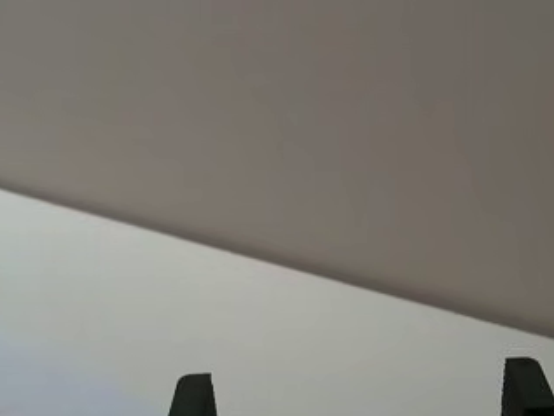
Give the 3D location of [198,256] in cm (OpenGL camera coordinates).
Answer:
(-5.5, -3.5, -50.1)

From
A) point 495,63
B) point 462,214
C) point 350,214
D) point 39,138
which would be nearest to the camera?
point 495,63

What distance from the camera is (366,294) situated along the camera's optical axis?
1.511 feet

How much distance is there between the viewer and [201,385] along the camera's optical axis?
0.171m

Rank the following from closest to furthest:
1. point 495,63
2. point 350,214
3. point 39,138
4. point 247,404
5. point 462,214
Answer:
point 247,404 → point 495,63 → point 462,214 → point 350,214 → point 39,138

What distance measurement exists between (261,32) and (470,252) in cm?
20.1

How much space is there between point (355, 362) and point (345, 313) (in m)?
0.045

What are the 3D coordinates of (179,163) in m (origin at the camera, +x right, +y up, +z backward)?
(-0.070, 0.033, -0.514)

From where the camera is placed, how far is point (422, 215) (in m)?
0.453

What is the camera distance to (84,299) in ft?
1.480

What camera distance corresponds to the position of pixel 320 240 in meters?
0.490

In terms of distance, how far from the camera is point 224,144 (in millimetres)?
493

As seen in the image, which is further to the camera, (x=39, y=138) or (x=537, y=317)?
(x=39, y=138)

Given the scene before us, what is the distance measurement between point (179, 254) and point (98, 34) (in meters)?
0.166

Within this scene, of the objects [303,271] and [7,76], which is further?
[7,76]

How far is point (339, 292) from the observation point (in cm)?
46.2

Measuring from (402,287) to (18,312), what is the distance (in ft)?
0.821

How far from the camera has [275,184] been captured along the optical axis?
488mm

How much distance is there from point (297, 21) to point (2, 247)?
0.260 meters

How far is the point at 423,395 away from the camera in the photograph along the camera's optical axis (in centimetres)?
37.9

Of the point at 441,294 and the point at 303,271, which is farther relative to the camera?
the point at 303,271

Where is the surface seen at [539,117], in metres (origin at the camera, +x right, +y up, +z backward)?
(0.158, 0.054, -0.401)

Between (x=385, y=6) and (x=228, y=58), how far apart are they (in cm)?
11.4
